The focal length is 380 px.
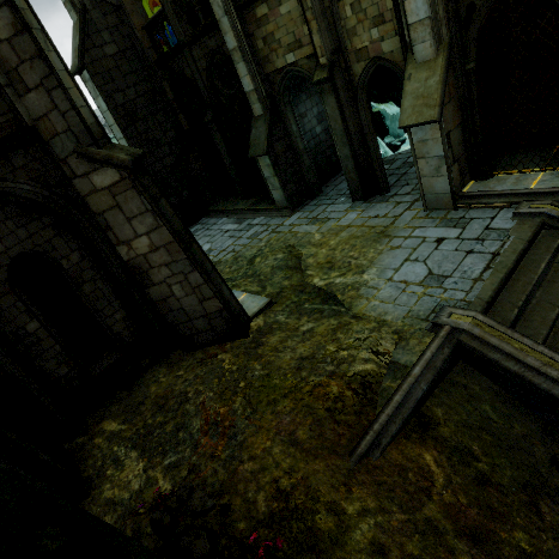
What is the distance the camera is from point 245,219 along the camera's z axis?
52.1 feet

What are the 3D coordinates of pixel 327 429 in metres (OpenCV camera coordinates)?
(0.69, 2.24, 5.75)

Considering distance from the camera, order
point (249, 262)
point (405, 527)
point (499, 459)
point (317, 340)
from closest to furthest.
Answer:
point (405, 527)
point (499, 459)
point (317, 340)
point (249, 262)

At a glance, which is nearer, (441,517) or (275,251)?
(441,517)

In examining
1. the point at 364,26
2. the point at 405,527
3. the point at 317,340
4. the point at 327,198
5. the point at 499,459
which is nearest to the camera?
the point at 405,527

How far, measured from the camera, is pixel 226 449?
19.2 ft

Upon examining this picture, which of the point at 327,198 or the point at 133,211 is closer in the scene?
the point at 133,211

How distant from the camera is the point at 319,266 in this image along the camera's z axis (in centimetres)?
1042

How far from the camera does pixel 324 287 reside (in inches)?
371

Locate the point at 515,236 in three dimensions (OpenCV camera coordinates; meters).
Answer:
(4.86, -0.89, 8.39)

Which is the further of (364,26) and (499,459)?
(364,26)

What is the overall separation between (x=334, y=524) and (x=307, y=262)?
23.2ft

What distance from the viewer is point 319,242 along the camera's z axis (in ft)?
38.1

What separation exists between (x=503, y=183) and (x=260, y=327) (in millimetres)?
6867

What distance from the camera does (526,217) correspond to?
8760 millimetres

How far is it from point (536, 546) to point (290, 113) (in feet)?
42.0

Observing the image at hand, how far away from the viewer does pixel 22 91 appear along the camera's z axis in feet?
19.2

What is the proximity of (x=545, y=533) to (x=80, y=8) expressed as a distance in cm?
1935

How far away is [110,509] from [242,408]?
2510 millimetres

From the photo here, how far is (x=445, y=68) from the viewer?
345 inches

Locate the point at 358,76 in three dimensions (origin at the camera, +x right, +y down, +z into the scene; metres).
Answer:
(2.12, -5.59, 10.85)

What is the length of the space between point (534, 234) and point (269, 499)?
288 inches

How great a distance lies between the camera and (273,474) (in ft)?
17.1
